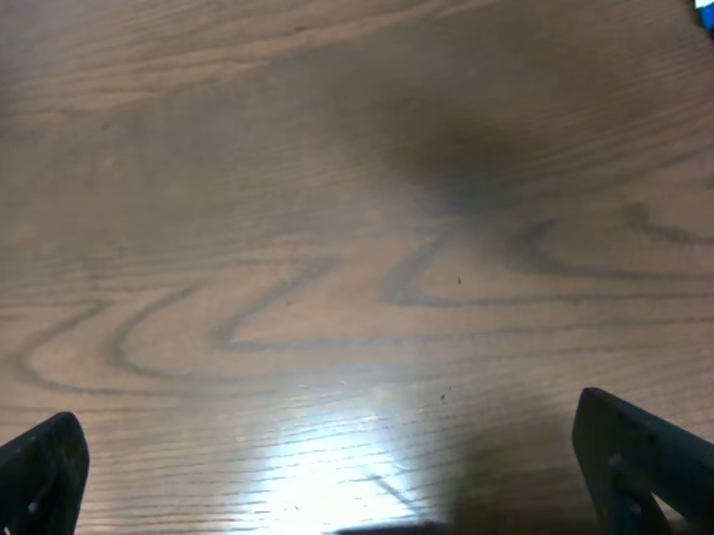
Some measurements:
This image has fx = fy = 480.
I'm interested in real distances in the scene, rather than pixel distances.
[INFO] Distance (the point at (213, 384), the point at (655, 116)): 37.4 centimeters.
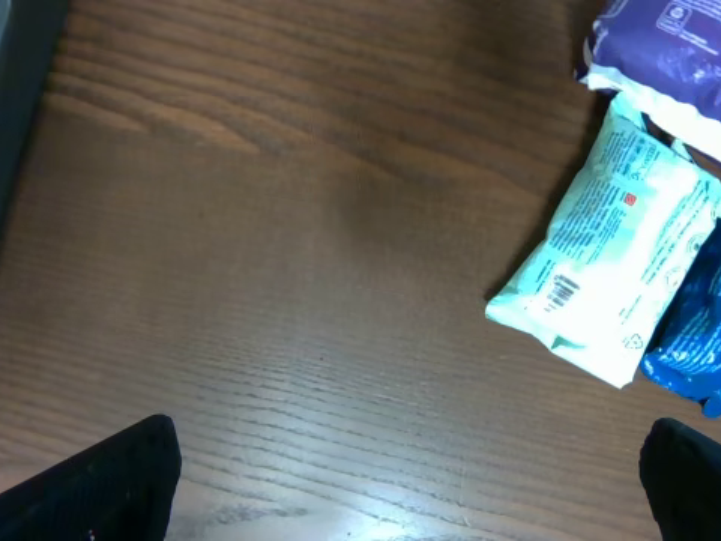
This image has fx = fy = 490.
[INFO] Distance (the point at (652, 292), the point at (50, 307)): 30.8 centimeters.
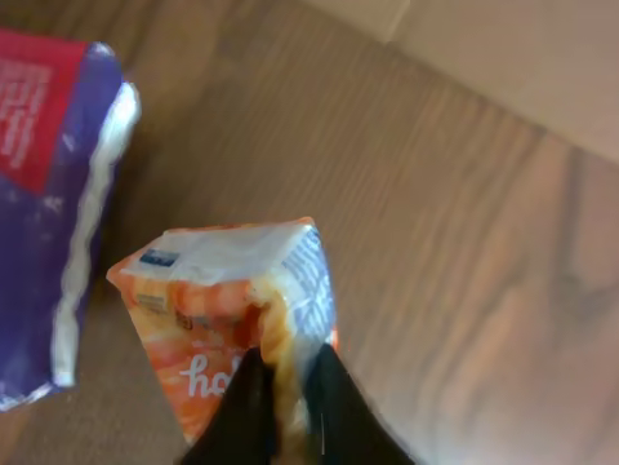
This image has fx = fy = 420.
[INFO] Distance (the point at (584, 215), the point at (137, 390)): 24.3 centimeters.
